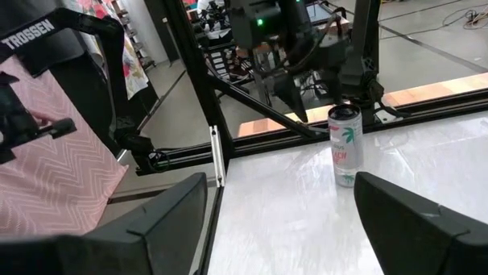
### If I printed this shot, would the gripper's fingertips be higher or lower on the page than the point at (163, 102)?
lower

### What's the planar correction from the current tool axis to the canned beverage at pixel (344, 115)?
right 14.0cm, down 5.6cm

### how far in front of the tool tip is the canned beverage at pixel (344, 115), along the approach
~34.5cm

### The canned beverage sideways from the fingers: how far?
right 14.0cm

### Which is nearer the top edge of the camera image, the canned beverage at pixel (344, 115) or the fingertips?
the canned beverage at pixel (344, 115)

